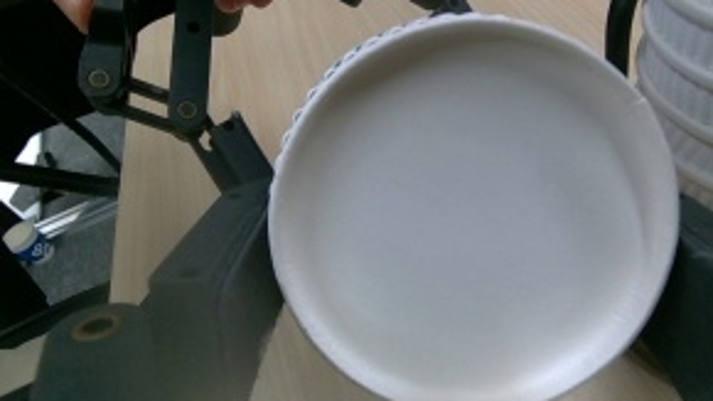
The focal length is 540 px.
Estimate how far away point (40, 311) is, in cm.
52.9
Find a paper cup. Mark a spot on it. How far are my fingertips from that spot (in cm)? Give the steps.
Where the fingertips would meet: at (441, 212), depth ≈ 11.2 cm
Paper cup: at (475, 202), depth ≈ 8.0 cm
Ahead = object depth − fingertip depth = 8.0 − 11.2 = -3.2 cm
Right of the fingertips ≈ 0.3 cm
Down from the fingertips ≈ -0.3 cm
Total distance = √(ahead² + right² + down²) = √((-3.2)² + 0.3² + (-0.3)²) = 3.2 cm
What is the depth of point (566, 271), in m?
0.081
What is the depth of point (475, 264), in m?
0.081
